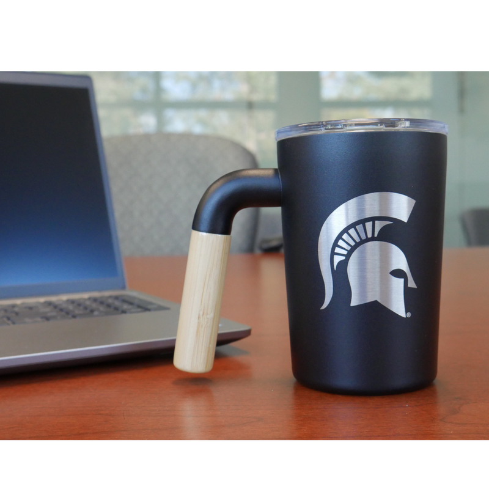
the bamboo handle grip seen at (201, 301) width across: 0.8 inches
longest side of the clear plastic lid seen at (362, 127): 3.6 inches
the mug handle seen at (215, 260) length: 4.6 inches
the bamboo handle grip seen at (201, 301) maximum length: 3.1 inches
